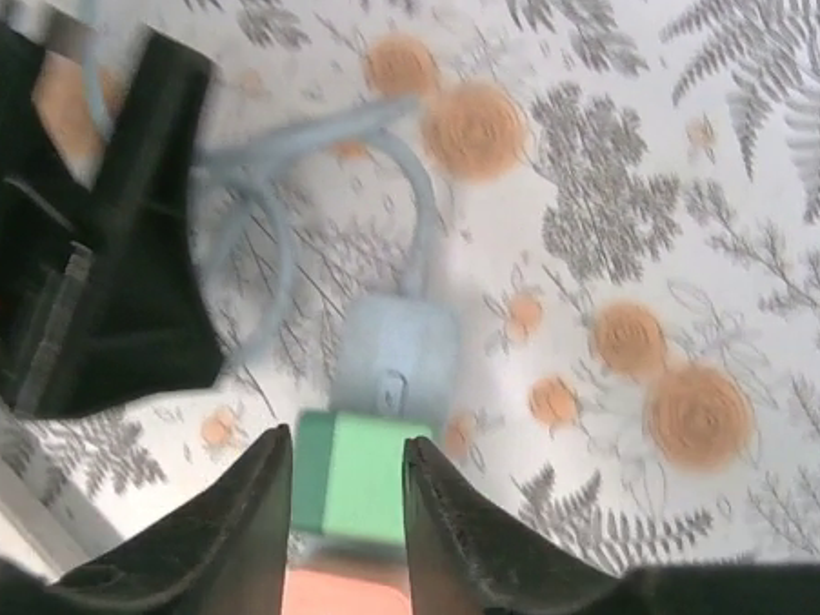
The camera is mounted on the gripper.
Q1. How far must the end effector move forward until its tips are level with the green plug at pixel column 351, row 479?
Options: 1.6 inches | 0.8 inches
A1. 1.6 inches

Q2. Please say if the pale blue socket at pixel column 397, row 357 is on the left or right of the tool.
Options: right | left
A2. right

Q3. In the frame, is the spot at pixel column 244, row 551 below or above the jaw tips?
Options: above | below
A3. below

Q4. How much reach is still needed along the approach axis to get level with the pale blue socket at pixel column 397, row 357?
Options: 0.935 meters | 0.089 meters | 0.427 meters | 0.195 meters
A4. 0.089 meters

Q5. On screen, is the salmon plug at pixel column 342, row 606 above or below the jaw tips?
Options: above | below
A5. below

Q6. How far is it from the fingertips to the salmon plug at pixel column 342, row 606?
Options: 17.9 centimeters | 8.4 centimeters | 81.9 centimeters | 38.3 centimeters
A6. 8.4 centimeters

